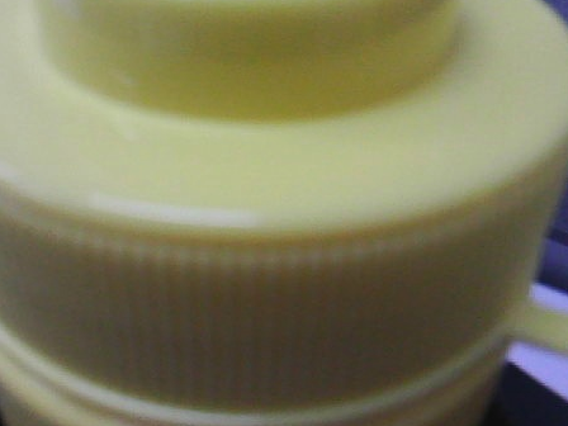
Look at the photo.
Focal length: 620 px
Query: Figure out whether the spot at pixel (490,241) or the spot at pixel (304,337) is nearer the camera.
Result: spot at pixel (304,337)
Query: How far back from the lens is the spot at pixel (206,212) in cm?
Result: 5.7
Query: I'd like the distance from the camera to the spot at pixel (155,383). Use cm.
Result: 6.4
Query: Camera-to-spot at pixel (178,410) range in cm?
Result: 6.6
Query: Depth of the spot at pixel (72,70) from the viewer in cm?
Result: 6.8
